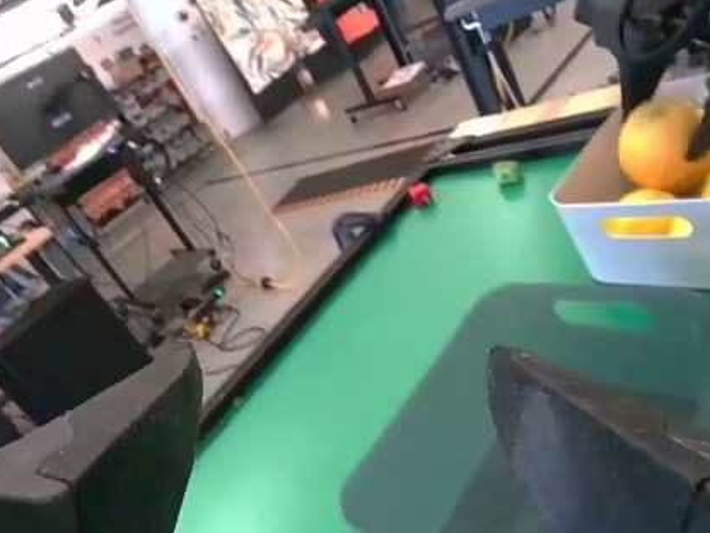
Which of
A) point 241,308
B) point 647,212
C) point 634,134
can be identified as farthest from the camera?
point 241,308

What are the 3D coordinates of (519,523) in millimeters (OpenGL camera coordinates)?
(96, -152, -335)

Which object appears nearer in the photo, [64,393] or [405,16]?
[64,393]

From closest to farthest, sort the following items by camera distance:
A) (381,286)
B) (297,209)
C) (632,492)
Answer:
(632,492) < (381,286) < (297,209)

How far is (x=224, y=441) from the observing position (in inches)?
20.96

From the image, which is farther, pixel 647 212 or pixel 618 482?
pixel 647 212

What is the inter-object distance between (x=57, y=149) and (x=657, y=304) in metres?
3.151

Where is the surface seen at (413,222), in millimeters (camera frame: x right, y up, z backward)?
(74, 56, -731)

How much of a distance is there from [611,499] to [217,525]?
0.436 m

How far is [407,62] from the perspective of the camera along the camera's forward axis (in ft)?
15.764

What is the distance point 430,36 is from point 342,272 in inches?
179.41

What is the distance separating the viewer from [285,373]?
1.909ft

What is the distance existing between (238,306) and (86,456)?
9.704 feet

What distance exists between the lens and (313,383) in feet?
1.792

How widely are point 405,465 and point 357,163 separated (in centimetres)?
361.0

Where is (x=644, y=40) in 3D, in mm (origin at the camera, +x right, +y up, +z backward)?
(183, 144, -373)

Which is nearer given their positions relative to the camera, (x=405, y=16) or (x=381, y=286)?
(x=381, y=286)

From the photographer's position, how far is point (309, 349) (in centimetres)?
59.9

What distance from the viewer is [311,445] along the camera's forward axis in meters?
0.475

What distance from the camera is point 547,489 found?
0.291 ft

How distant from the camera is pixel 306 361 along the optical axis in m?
0.584

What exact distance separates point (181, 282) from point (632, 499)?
3.661 m

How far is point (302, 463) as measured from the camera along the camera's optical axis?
1.512 feet
